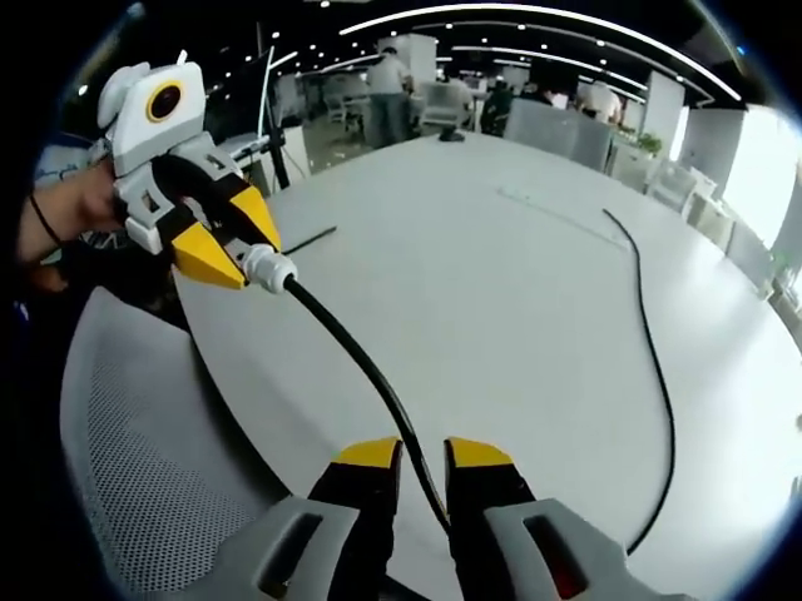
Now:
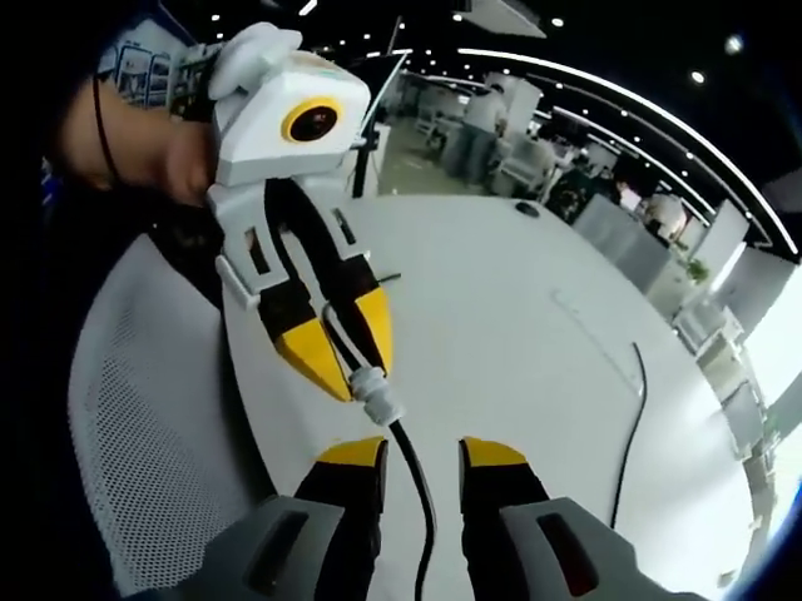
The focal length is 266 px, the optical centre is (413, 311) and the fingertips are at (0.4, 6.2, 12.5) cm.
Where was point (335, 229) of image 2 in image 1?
[207, 166]
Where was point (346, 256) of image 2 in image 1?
[218, 177]
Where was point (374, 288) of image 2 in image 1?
[246, 188]
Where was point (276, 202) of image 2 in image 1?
[162, 173]
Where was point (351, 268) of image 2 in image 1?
[224, 183]
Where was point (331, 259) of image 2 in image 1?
[208, 188]
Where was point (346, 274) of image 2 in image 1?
[218, 190]
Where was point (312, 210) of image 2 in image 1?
[187, 163]
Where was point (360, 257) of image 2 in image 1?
[231, 175]
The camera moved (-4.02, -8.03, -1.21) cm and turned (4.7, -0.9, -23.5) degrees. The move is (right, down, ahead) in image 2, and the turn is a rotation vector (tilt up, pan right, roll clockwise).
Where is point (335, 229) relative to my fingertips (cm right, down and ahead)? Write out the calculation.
Match in image 1: (207, 166)
Lens distortion: too large to triangulate
Estimated depth ≈ 13.5 cm
Right of the camera ≈ -4.2 cm
Down from the camera ≈ -4.4 cm
From the fingertips = (right, down, depth) − fingertips = (-4.2, -4.4, 13.5) − (0.4, 6.2, 12.5) = (-4.6, -10.6, 1.0) cm
Would closing now pinch that exact spot? no
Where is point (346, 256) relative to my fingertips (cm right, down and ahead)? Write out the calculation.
Match in image 1: (218, 177)
Lens distortion: too large to triangulate
Estimated depth ≈ 13.5 cm
Right of the camera = (x − centre x) × depth ÷ focal length = (346 − 413) × 13.5 ÷ 266 = -3.4 cm
Down from the camera = (y − centre y) × depth ÷ focal length = (256 − 311) × 13.5 ÷ 266 = -2.8 cm
From the fingertips = (right, down, depth) − fingertips = (-3.4, -2.8, 13.5) − (0.4, 6.2, 12.5) = (-3.8, -9.0, 1.0) cm
Would closing now pinch that exact spot? no
